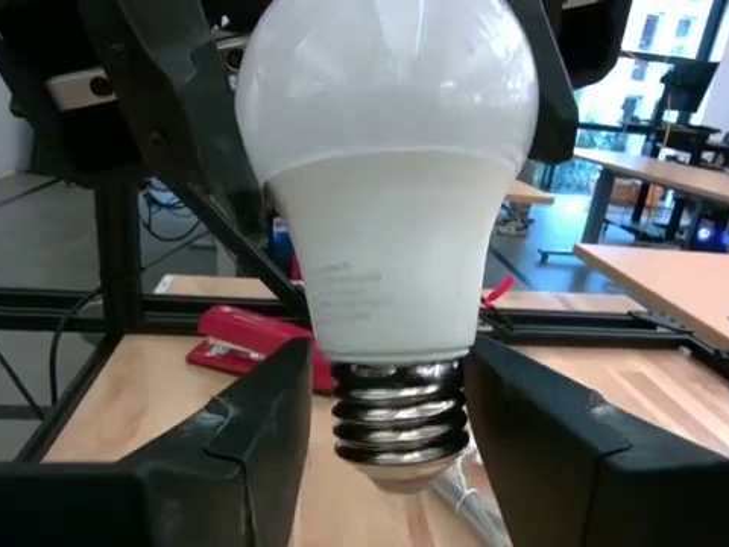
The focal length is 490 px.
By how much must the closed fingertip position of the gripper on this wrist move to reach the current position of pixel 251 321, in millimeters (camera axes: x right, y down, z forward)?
(-124, 32, 397)

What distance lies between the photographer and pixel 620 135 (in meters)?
4.207

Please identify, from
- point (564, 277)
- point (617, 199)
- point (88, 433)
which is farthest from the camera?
point (617, 199)

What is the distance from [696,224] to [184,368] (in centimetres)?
363.4

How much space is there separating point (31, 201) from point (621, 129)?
463.7 centimetres

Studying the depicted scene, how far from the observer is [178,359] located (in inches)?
20.77

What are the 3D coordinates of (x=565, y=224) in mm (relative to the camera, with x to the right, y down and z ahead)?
(1629, -403, 4040)

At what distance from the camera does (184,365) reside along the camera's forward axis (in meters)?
0.519

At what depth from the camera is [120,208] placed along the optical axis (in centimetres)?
51.0

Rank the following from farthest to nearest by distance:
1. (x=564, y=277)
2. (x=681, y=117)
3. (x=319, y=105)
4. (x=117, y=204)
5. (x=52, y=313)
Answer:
(x=681, y=117) → (x=564, y=277) → (x=52, y=313) → (x=117, y=204) → (x=319, y=105)

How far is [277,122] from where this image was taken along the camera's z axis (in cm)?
8.5

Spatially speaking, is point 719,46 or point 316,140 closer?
point 316,140

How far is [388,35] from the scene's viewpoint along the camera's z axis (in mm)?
78

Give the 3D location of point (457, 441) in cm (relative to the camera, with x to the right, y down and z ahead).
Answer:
(1.8, 3.3, 9.9)

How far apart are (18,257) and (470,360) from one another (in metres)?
3.197

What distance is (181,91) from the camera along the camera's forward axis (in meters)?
0.106

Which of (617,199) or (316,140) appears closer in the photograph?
(316,140)

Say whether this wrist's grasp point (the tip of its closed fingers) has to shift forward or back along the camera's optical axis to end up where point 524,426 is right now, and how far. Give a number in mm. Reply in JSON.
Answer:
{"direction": "back", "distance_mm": 30}

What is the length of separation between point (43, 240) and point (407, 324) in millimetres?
3463

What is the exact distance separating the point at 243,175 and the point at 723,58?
5.032m

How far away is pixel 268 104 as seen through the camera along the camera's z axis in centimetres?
8.5

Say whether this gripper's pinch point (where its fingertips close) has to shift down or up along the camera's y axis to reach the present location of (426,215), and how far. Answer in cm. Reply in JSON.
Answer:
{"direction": "up", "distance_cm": 2.8}

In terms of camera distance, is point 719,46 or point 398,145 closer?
point 398,145

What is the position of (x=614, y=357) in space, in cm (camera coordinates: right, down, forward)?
(31.8, 10.7, 63.7)

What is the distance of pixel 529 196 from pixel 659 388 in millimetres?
1180

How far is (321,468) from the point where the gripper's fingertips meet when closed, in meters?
0.328

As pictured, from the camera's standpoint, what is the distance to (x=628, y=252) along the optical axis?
1.092m
